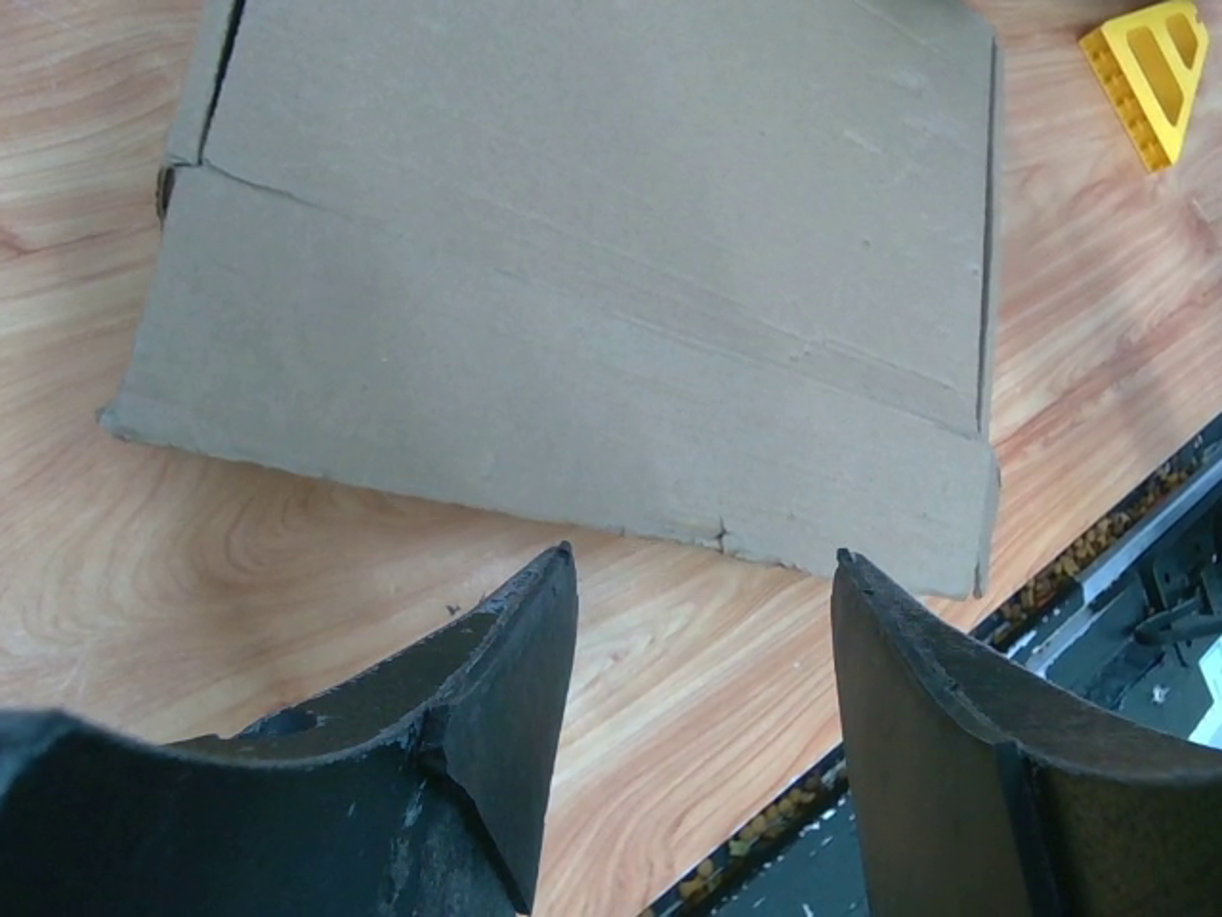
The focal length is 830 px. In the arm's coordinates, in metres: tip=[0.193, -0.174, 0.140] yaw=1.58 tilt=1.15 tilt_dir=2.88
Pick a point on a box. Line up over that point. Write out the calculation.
Box: pixel (575, 277)
Going straight down, the gripper lands at: (485, 585)
Gap right in the picture ≈ 0.002 m
Gap up in the picture ≈ 0.081 m
Picture right, in the arm's axes = (cos(yaw), sin(yaw)) = (cos(1.58), sin(1.58)) = (-0.009, 1.000)
Picture up, in the arm's axes = (-sin(yaw), cos(yaw)) = (-1.000, -0.009)
Move = gap right * picture right + gap up * picture up = 0.002 * (-0.009, 1.000) + 0.081 * (-1.000, -0.009) = (-0.081, 0.001) m
New position = tip + move = (0.193, -0.174) + (-0.081, 0.001) = (0.112, -0.173) m
Distance to move = sqrt((-0.081)^2 + 0.001^2) = 0.081 m
Lined up before the move (within 0.02 m)? 0.081 >= 0.02, so no
